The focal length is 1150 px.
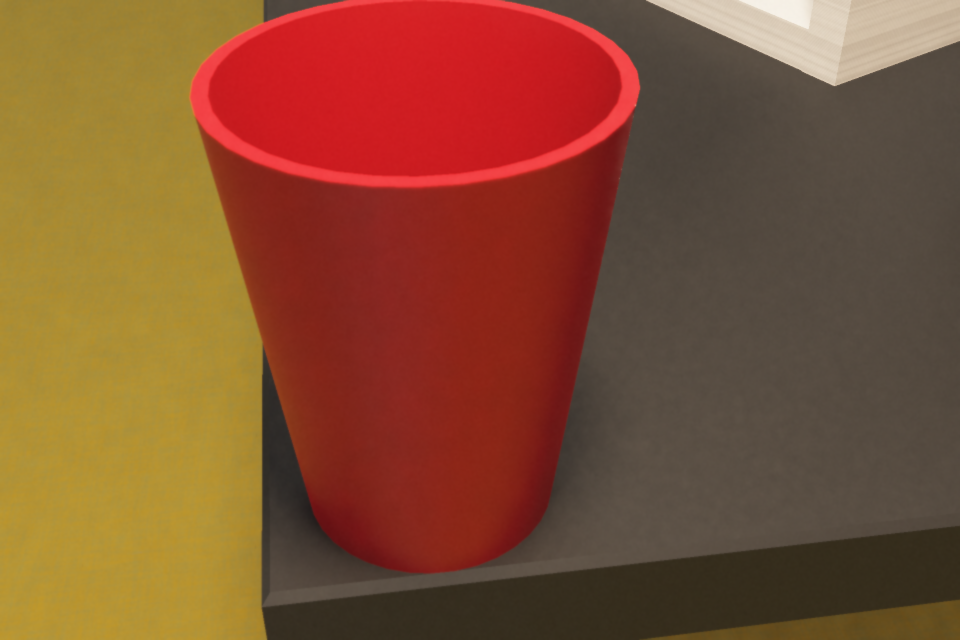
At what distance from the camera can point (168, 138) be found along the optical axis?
214.9 centimetres

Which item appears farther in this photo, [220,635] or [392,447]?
[220,635]

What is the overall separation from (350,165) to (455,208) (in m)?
0.076

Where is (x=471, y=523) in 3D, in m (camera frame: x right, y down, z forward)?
(-0.002, 0.041, 0.233)

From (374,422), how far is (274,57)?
75 millimetres

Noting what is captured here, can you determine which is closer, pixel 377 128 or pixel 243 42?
pixel 243 42

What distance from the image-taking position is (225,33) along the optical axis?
255.2 centimetres

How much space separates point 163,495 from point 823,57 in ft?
3.724

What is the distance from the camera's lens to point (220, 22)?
8.540ft

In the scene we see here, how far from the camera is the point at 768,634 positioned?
1230 mm

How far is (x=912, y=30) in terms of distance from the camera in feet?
1.466

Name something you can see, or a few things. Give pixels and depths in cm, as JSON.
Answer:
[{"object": "cup", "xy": [424, 273], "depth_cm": 18.6}]

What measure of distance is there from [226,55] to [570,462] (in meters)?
0.121

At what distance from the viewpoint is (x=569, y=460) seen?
270 mm

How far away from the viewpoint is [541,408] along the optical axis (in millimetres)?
222

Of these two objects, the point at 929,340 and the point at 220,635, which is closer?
the point at 929,340

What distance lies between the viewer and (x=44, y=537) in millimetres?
1343

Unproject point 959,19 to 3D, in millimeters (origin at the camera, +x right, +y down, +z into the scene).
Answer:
(192, -120, 462)
